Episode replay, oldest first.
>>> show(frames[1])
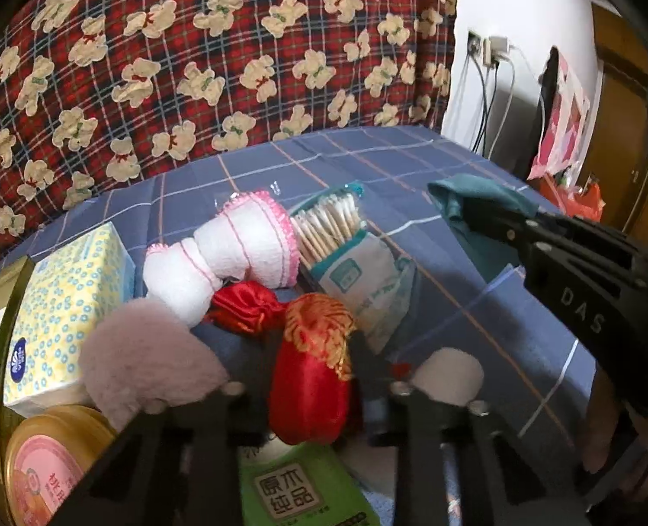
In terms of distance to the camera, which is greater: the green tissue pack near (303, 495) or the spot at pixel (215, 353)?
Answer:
the spot at pixel (215, 353)
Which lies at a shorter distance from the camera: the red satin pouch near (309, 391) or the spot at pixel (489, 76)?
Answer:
the red satin pouch near (309, 391)
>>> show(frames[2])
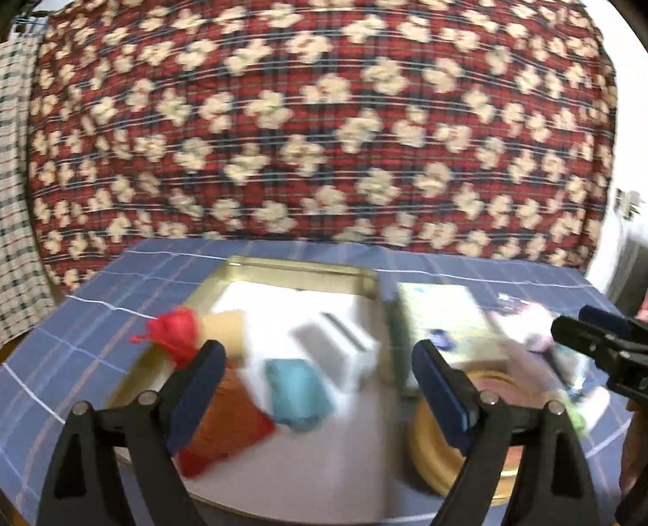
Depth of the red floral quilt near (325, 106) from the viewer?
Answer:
around 38.7 cm
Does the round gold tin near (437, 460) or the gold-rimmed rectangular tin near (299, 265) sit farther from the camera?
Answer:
the gold-rimmed rectangular tin
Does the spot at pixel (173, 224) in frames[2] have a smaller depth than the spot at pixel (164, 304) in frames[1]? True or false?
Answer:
false
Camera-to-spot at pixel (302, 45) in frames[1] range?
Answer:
around 31.7 cm
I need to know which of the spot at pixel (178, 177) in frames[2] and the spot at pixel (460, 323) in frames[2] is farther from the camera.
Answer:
the spot at pixel (178, 177) in frames[2]
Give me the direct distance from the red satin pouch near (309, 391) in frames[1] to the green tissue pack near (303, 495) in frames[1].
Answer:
around 4.5 cm
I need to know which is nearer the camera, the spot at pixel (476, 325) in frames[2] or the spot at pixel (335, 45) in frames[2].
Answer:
the spot at pixel (476, 325) in frames[2]
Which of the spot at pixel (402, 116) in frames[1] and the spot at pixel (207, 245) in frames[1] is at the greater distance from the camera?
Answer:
the spot at pixel (402, 116) in frames[1]
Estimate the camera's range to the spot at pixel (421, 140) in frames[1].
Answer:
around 44.0 cm
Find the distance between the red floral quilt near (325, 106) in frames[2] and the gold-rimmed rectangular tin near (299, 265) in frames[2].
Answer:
around 27.1 cm
